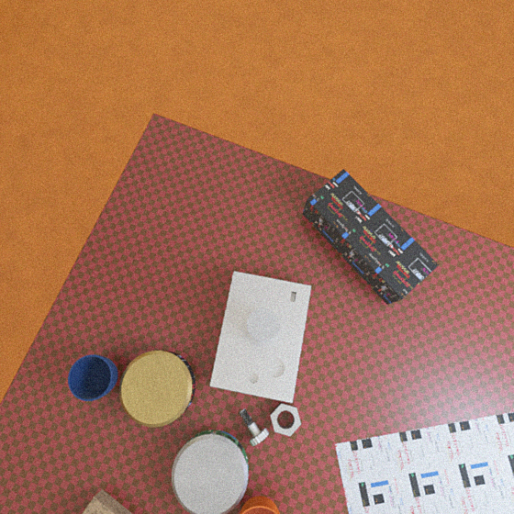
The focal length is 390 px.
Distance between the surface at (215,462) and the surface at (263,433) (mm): 62
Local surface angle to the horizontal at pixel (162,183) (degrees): 0
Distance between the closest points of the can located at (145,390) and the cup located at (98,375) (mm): 6
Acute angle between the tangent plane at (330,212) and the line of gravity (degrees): 90
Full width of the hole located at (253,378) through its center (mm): 11
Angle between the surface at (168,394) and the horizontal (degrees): 0
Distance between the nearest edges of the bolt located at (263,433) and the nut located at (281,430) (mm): 7
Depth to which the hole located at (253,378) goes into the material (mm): 6
